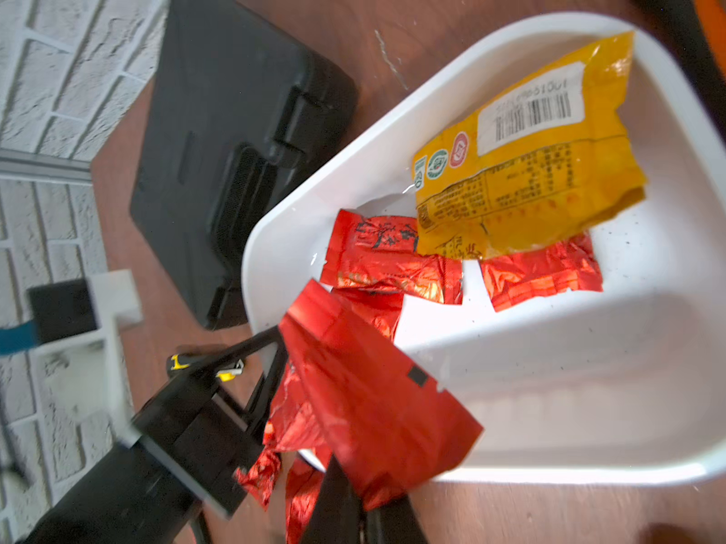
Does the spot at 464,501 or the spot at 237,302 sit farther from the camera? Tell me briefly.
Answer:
The spot at 237,302 lies farther out.
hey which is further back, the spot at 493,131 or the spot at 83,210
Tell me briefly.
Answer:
The spot at 83,210.
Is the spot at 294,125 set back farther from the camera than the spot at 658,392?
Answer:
yep
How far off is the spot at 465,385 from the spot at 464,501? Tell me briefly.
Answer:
Estimated: 80 millimeters.
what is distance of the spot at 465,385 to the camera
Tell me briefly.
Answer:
Roughly 204 millimeters.
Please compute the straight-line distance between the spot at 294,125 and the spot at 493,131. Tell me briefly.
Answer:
Looks like 128 millimeters.
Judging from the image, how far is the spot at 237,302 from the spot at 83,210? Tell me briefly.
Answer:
Around 573 millimeters, point to point.
